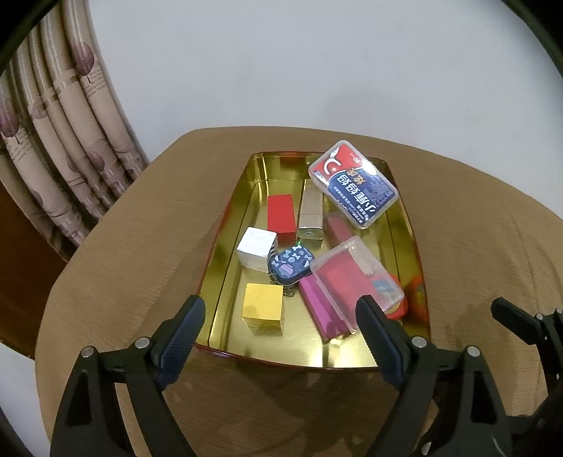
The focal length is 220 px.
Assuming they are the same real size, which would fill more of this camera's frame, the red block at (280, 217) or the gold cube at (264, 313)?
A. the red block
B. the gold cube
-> B
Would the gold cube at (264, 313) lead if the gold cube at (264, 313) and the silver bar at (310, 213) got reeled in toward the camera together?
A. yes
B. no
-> A
